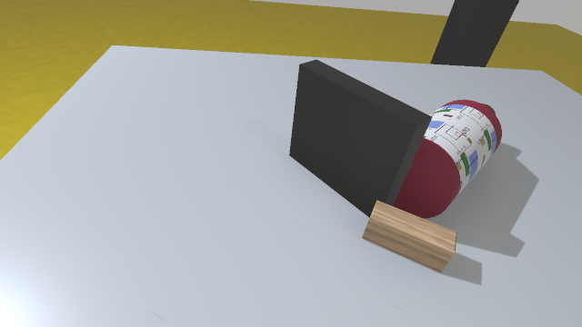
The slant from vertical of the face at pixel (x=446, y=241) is 89 degrees.
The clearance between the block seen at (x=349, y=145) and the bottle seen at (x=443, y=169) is 0.4 cm.
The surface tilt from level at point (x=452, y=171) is 46 degrees.
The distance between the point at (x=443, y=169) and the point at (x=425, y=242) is 5.5 cm.
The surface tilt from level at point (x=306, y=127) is 90 degrees.
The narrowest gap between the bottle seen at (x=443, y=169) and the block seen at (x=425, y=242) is 1.6 cm.
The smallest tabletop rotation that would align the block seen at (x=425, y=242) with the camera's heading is 67 degrees.
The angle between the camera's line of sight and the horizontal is 40 degrees.
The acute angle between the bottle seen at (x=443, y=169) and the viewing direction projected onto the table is 41 degrees.
